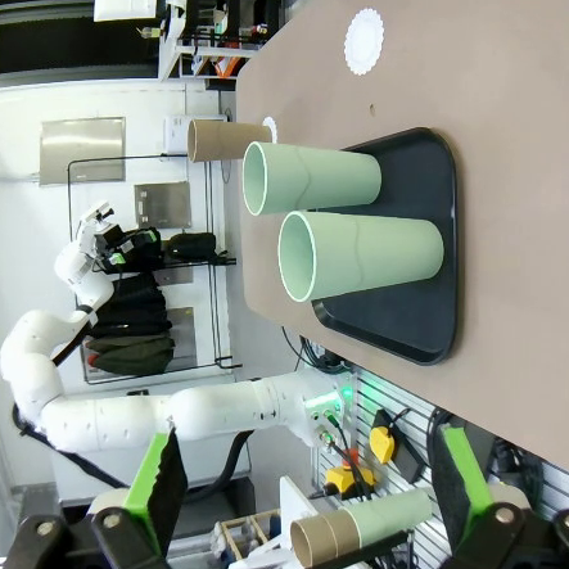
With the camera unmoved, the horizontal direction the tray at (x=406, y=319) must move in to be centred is left.
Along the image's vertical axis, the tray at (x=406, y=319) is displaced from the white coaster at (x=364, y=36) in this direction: down.
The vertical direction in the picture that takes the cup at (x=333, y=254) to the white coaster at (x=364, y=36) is up.
